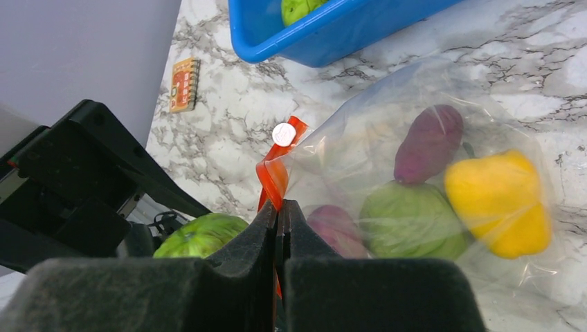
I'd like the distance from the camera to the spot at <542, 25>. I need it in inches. 11.0 inches
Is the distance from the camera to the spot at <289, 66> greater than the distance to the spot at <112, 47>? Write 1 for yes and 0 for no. 0
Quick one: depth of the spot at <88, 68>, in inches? 23.5 inches
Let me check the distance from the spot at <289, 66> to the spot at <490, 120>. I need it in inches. 11.0 inches
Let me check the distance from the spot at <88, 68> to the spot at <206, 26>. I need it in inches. 9.9 inches
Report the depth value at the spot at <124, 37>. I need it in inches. 24.8 inches
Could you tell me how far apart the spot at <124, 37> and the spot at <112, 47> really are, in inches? 1.4 inches
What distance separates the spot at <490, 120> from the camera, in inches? 11.7 inches
